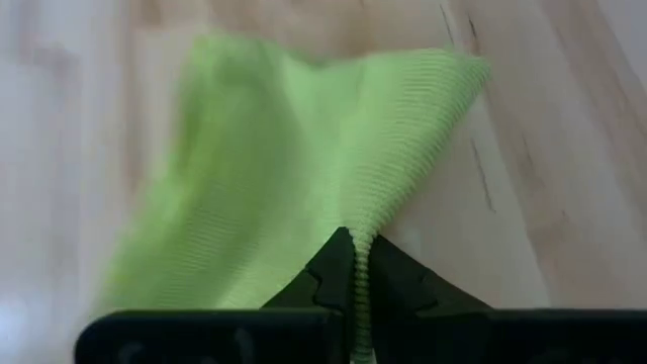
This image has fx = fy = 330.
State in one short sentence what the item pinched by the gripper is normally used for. It is normally used for wiping or drying things.
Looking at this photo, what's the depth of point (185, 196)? Around 6.2 inches.
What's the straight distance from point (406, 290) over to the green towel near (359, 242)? Around 1.1 inches.
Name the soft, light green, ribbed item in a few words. a cloth or towel
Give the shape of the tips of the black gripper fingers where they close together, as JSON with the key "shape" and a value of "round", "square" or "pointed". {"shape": "pointed"}
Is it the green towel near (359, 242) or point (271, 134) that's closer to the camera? The green towel near (359, 242).
